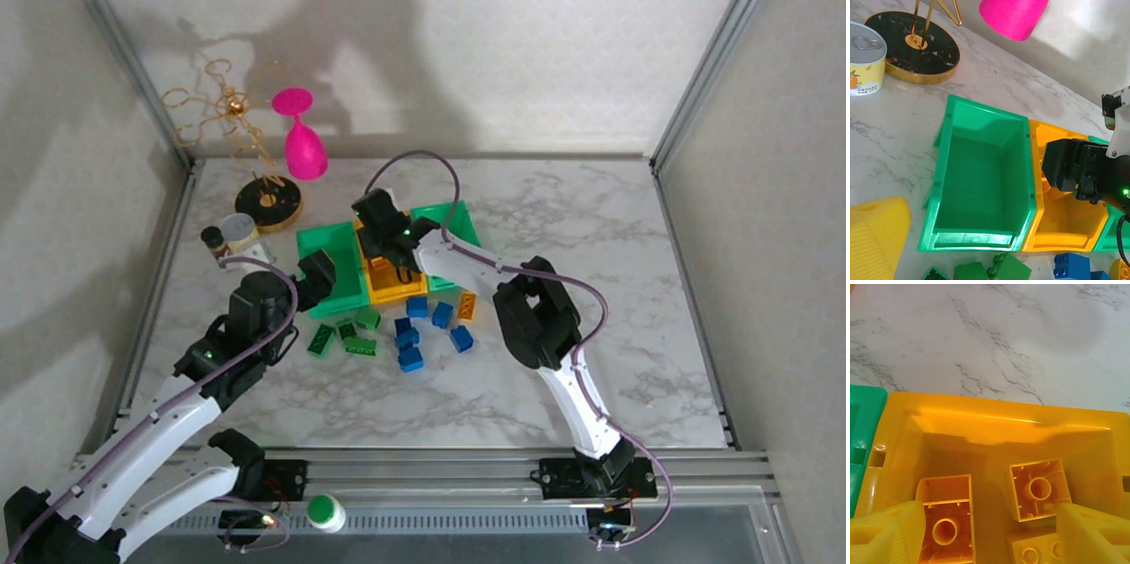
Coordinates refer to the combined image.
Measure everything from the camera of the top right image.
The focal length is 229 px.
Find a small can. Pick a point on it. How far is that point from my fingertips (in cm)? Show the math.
Where the fingertips would meet: pixel (1024, 210), depth ≈ 9.5 cm
Small can: pixel (856, 58), depth ≈ 27.8 cm
Ahead = object depth − fingertip depth = 27.8 − 9.5 = 18.3 cm
Right of the fingertips ≈ -20.5 cm
Down from the fingertips ≈ -12.9 cm
Distance = √(ahead² + right² + down²) = √(18.3² + (-20.5)² + (-12.9)²) = 30.4 cm
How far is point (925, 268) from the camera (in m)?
0.255
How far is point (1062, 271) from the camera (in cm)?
31.0
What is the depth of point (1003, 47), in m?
0.558
